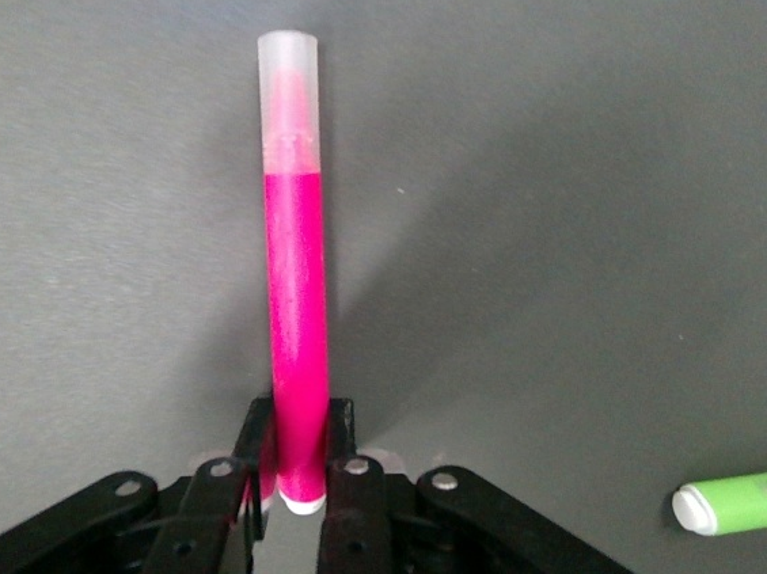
Please, the length of the pink marker (inches)? Return JSON.
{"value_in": 5}
Does the pink marker measure less than 1 in from side to side? Return JSON.
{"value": true}
Report the depth value at the pink marker. [inches] Return JSON.
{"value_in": 5}
